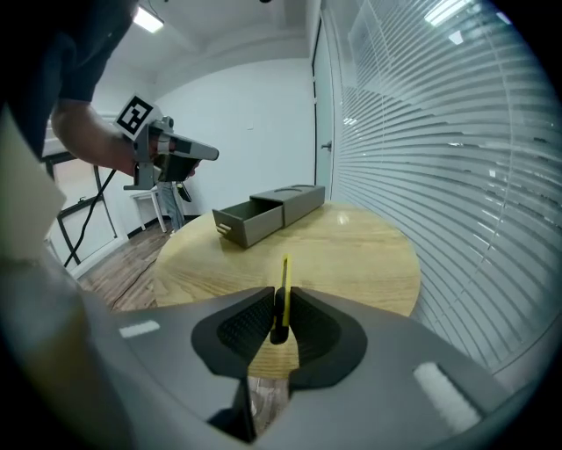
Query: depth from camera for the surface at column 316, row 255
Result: Its depth is about 210 millimeters.
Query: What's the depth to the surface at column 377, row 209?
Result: Around 417 millimeters.
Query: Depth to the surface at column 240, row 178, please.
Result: Approximately 1920 millimeters.
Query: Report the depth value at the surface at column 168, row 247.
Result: I'd say 230 millimeters.
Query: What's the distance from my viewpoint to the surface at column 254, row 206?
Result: 341 millimeters, roughly.
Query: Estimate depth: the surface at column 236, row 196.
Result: That's 2049 millimeters.
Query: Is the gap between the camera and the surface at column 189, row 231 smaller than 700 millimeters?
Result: Yes
